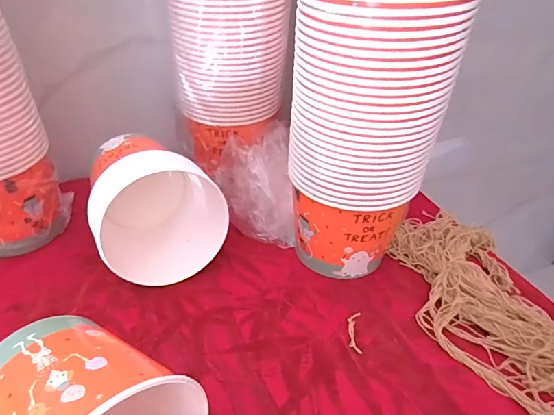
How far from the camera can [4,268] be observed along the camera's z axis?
0.540m

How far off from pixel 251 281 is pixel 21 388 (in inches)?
12.30

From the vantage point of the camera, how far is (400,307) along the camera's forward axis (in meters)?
0.518

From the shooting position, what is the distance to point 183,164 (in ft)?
1.712

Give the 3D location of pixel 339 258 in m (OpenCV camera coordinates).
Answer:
(0.081, 0.070, 0.534)

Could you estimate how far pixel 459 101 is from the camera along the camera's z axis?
169.2 centimetres

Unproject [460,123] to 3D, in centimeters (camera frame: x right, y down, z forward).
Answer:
(76.3, -33.9, 180.8)

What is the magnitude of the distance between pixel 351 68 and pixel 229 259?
287 mm

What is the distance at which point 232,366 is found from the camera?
43.4 centimetres

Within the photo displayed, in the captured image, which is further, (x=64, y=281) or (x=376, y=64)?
(x=64, y=281)

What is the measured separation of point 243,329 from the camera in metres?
0.477

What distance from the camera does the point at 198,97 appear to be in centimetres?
61.9

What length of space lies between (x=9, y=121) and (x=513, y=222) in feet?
6.176

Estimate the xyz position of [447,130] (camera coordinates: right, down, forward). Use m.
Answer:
(0.722, -0.317, 1.835)

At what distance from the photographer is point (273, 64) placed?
2.018 ft

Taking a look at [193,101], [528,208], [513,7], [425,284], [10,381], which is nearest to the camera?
[10,381]

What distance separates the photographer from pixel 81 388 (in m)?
0.253

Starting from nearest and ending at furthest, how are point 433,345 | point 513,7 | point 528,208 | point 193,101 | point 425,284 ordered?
point 433,345, point 425,284, point 193,101, point 513,7, point 528,208

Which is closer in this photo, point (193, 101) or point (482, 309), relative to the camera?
point (482, 309)

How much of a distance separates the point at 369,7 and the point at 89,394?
0.401 m

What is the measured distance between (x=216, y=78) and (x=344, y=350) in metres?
0.410

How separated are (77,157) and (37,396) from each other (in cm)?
56.0
